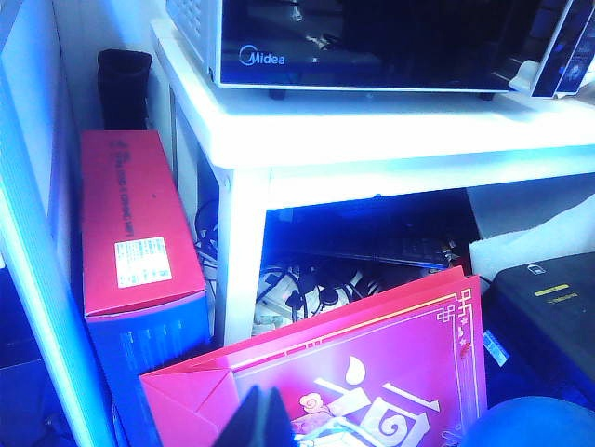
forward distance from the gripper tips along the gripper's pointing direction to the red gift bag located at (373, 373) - 290 millimeters
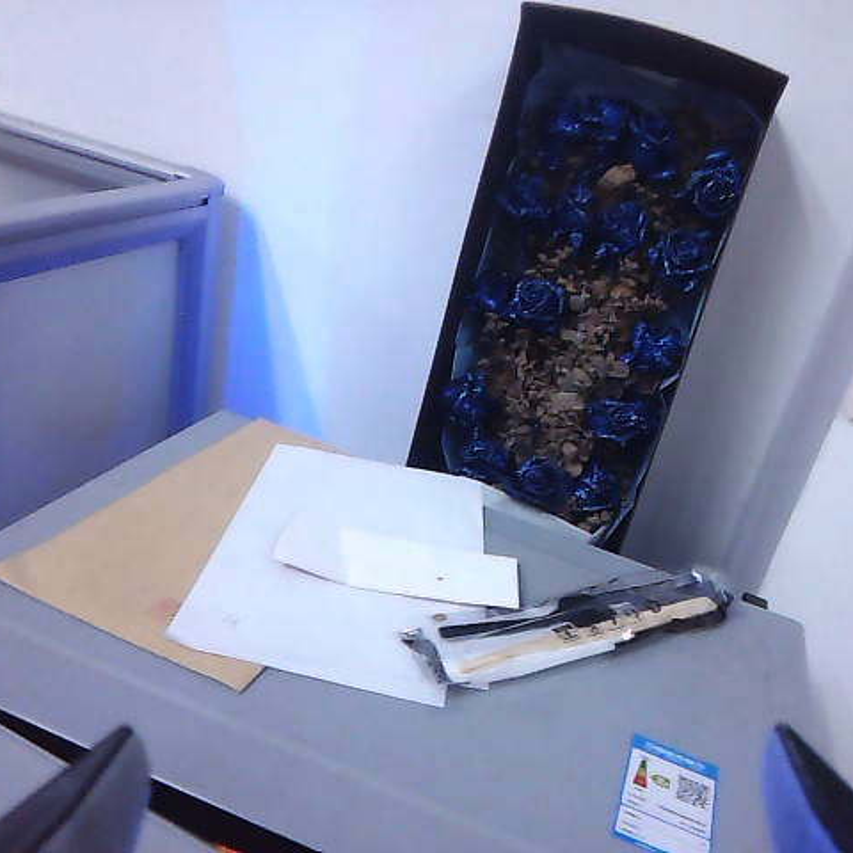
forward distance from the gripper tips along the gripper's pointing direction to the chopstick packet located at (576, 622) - 276 millimeters
